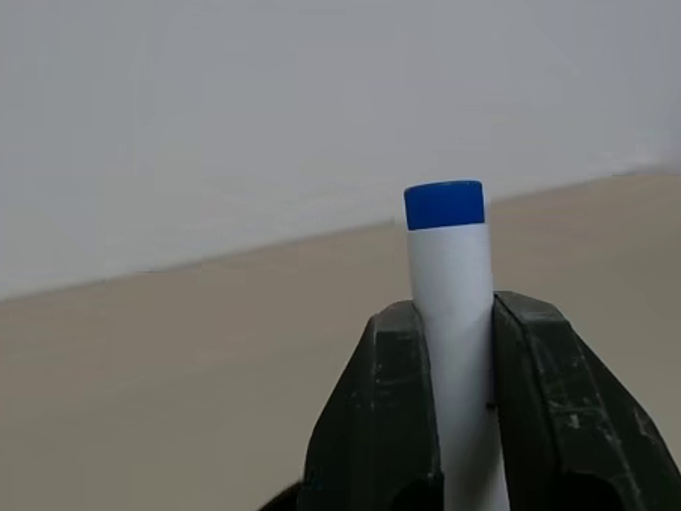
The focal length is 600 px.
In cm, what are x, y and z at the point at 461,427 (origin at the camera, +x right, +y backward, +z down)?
(1.8, -8.9, 2.6)

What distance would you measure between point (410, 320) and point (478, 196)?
2.3 centimetres

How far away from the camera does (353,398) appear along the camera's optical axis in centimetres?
7.0

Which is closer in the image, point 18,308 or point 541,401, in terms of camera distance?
point 541,401

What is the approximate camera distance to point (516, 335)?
7.8 cm

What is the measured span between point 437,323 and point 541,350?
0.067 ft

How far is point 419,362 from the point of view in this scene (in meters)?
0.074

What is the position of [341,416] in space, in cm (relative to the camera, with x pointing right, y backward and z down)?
(0.0, -6.9, 1.9)

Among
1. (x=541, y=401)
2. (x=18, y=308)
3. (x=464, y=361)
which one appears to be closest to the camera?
(x=541, y=401)

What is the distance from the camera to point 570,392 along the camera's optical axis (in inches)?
2.59

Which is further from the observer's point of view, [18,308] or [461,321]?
[18,308]

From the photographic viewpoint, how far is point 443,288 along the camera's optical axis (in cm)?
9.0

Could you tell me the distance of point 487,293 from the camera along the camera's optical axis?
0.299 feet

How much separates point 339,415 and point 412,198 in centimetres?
3.8

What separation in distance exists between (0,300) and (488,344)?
0.499 m

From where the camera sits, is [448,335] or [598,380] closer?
[598,380]

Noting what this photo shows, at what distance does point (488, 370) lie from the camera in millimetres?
89

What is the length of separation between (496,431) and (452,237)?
30 mm

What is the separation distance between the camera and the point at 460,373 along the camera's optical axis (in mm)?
89

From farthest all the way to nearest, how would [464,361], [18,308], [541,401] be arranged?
[18,308] > [464,361] > [541,401]

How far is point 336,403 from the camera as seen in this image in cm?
7.2

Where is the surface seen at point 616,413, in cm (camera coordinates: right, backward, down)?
(3.0, -6.3, 1.8)
